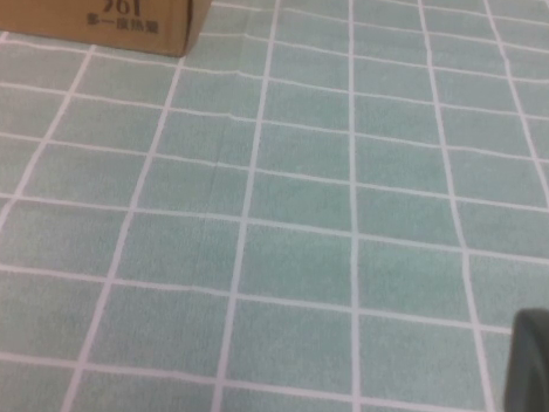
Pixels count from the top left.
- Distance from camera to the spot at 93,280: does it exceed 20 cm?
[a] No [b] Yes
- b
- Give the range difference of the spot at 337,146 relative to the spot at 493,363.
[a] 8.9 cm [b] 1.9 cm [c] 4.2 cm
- a
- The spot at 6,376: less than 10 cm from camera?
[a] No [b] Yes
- a
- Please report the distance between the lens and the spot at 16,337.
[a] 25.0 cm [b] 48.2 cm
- a
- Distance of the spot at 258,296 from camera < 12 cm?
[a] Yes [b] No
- b
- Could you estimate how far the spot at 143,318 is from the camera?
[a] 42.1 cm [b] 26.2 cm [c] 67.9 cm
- b
